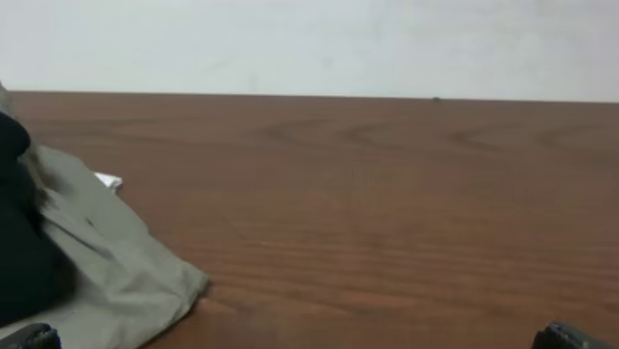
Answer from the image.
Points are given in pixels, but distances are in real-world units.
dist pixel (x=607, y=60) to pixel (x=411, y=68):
9.1 inches
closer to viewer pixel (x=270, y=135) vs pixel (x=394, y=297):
Pixel (x=394, y=297)
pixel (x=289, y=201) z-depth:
16.9 inches
